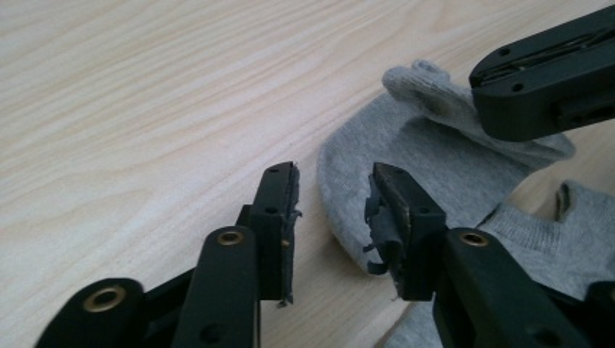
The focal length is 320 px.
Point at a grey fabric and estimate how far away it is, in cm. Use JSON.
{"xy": [415, 131], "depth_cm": 15.7}
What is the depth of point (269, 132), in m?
0.157
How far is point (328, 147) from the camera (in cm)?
14.4
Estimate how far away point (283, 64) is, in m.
0.182
